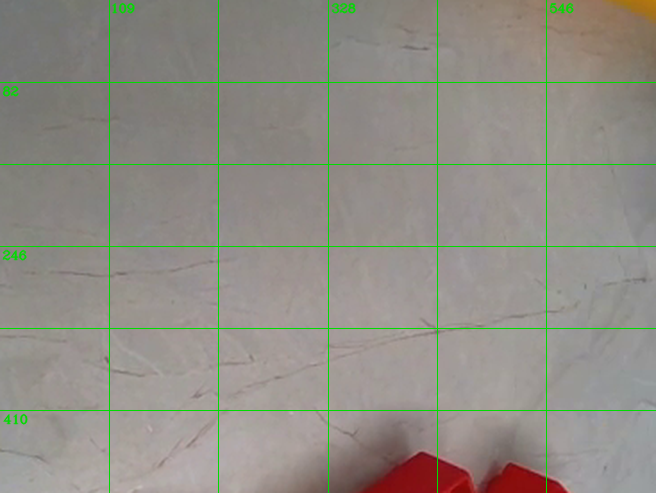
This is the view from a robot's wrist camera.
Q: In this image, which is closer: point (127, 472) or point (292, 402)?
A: point (127, 472)
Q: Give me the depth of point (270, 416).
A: 17.9cm
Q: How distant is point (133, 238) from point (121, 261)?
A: 0.6cm
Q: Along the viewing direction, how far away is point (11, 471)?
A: 14.4cm
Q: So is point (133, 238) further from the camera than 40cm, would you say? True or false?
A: false
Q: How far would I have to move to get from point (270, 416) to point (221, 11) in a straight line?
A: 10.1cm
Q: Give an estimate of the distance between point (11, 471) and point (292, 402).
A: 7.1cm
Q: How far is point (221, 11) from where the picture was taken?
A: 16.6cm
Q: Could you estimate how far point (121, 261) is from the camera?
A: 15.6cm
